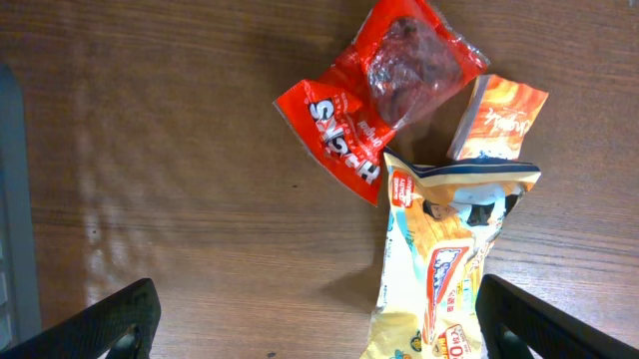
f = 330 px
will need to grip the orange packet near column 506, row 103, how wide is it
1) 3.5 centimetres
2) 5.0 centimetres
2)
Work out how far the orange packet near column 506, row 103 is from the camera's viewpoint.
1) 6.2 centimetres
2) 3.0 centimetres
3) 12.6 centimetres
4) 25.6 centimetres
4)
I'd like the distance from the camera to the red snack packet near column 409, row 63.
1) 50.2 centimetres
2) 104.3 centimetres
3) 24.2 centimetres
3)
Could you estimate how far the yellow snack bag near column 453, row 200 is from the camera?
1) 24.7 centimetres
2) 15.3 centimetres
1)
